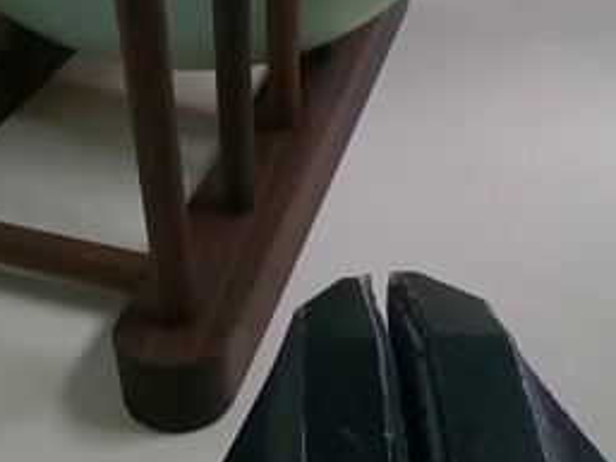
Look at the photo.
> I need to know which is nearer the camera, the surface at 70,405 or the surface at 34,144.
The surface at 70,405.
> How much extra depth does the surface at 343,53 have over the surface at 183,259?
90 millimeters.
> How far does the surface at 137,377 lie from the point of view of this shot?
186 millimeters.
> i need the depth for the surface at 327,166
247 millimeters.
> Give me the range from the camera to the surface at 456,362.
76 millimeters.
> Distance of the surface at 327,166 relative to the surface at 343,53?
45 millimeters.
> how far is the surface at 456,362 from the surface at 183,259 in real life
114 millimeters.
